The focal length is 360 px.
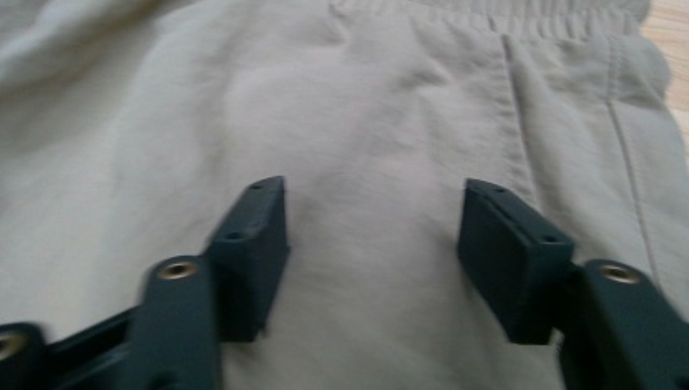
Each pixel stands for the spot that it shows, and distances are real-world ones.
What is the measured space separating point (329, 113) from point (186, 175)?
0.181ft

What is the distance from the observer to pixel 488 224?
0.085 m

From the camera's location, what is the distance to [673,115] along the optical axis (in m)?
0.131

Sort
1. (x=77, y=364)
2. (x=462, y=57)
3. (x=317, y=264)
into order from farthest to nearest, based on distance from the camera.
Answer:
(x=462, y=57), (x=317, y=264), (x=77, y=364)

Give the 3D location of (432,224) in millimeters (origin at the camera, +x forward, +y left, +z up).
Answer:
(110, -27, -9)

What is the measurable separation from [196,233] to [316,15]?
119mm

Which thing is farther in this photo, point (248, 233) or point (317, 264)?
point (317, 264)

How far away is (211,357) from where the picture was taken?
4.8 cm

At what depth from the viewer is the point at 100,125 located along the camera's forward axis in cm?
14.5

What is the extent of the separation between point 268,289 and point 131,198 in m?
0.067

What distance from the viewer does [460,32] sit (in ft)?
0.540

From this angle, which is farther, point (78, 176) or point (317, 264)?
point (78, 176)

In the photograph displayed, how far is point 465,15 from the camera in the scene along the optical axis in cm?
16.9

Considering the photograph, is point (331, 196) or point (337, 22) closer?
point (331, 196)

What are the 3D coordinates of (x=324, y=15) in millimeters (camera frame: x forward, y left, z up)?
(171, 9, 85)

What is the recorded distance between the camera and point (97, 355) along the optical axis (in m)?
0.061

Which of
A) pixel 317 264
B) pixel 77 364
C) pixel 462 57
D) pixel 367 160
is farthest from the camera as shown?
pixel 462 57

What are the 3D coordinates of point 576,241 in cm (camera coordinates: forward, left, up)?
(10.4, -6.8, -1.4)

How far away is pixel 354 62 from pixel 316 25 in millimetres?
30

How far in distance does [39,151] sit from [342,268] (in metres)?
0.130

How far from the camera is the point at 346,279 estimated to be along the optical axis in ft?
0.329

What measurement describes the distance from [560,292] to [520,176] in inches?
2.20

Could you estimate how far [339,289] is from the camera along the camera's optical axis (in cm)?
9.9
